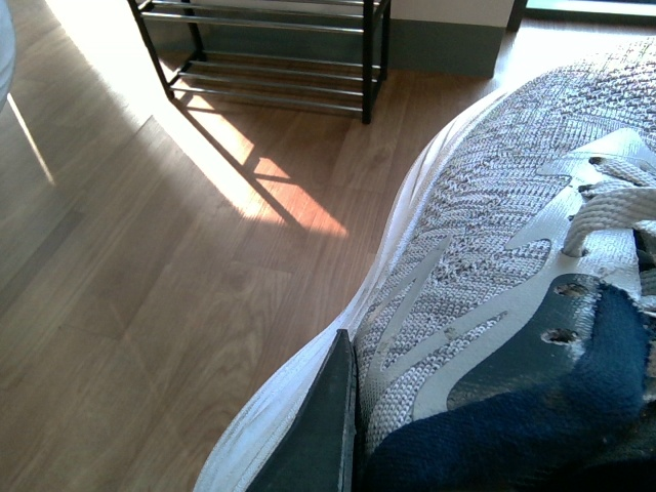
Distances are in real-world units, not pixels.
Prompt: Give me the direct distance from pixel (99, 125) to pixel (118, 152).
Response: The distance is about 12.5 cm.

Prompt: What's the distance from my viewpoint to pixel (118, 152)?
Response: Approximately 88.5 cm.

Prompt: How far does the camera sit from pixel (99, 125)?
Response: Looks like 94.6 cm.

